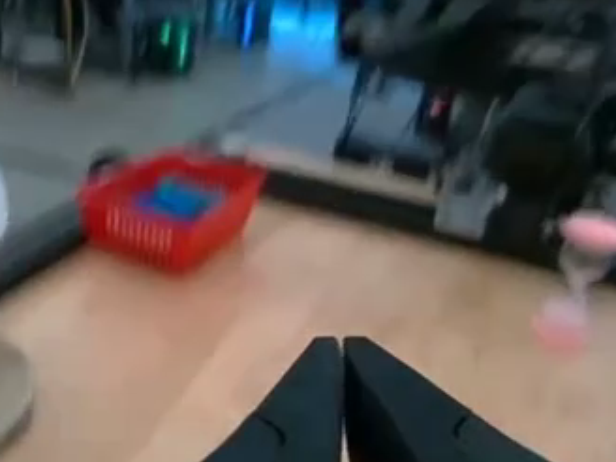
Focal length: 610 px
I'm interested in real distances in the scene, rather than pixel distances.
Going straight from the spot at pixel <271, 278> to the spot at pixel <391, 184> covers 0.28 meters.
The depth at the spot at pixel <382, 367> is 0.09 meters.
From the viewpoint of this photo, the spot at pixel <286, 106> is 4.08 meters away.
